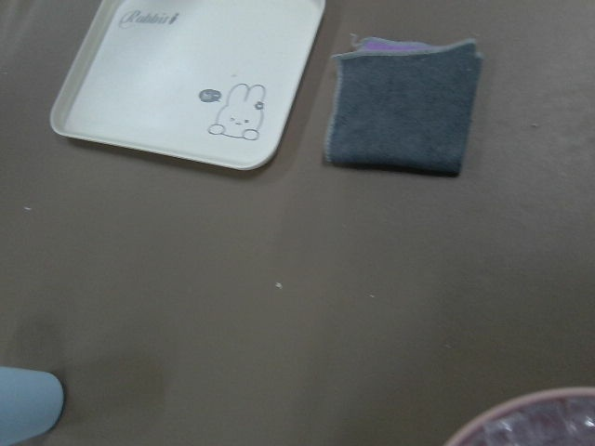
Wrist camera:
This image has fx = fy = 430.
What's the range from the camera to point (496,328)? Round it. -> 0.33 m.
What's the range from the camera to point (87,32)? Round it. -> 0.55 m.
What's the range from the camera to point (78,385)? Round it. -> 0.42 m.
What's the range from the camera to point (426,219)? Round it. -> 0.37 m.
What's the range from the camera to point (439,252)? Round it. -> 0.35 m.
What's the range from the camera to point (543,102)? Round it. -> 0.36 m.
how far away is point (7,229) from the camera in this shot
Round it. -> 0.51 m.
